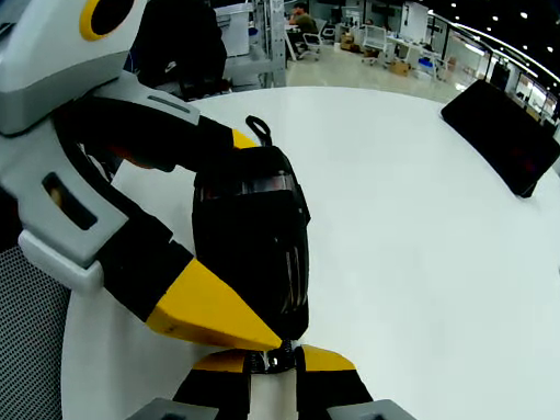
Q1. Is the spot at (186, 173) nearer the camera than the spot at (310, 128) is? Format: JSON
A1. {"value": true}

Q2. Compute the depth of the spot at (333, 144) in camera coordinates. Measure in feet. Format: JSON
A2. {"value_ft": 0.9}

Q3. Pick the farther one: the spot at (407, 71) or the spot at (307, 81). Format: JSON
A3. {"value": "spot at (407, 71)"}

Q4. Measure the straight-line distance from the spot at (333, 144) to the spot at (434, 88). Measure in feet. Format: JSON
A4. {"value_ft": 12.2}

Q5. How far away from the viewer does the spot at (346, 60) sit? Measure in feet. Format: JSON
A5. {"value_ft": 10.3}

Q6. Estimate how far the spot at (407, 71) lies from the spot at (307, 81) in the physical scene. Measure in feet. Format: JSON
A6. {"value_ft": 6.5}

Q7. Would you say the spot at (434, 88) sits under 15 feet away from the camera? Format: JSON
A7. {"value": true}

